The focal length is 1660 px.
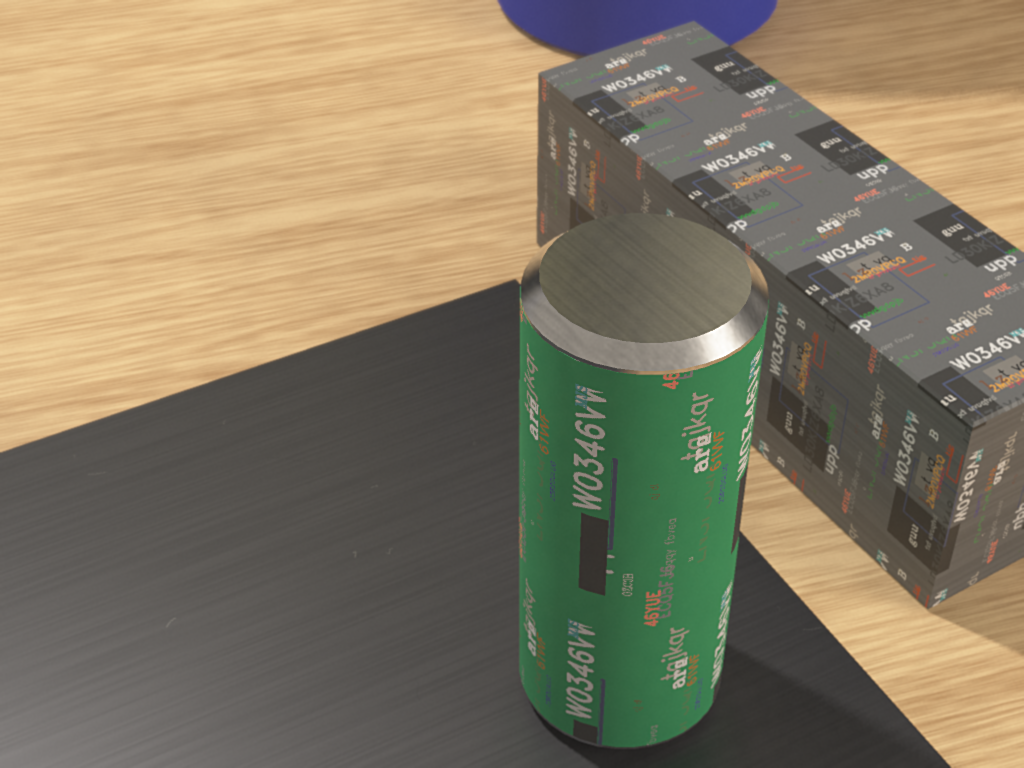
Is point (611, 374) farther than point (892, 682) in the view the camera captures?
No

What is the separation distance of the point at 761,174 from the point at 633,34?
7.47 inches

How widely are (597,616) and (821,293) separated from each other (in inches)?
4.74

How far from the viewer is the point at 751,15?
68.0cm

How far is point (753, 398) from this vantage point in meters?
0.360

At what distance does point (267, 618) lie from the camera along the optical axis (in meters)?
0.455

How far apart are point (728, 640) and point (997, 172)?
25.5cm

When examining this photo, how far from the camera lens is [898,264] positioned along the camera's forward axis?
0.460m

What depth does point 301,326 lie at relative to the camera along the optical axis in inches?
21.68

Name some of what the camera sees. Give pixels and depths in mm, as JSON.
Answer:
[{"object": "can", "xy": [633, 471], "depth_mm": 353}]

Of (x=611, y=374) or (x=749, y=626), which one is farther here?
(x=749, y=626)

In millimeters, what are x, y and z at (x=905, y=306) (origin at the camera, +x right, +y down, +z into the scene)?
(106, -21, 446)

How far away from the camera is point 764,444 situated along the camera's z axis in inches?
19.69

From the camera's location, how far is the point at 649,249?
1.176ft

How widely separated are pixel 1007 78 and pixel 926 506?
0.950 feet

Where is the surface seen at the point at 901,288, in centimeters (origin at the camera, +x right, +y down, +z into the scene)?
(10.6, -2.6, 45.2)

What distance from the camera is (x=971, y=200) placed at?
1.982 ft

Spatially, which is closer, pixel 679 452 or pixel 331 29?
pixel 679 452
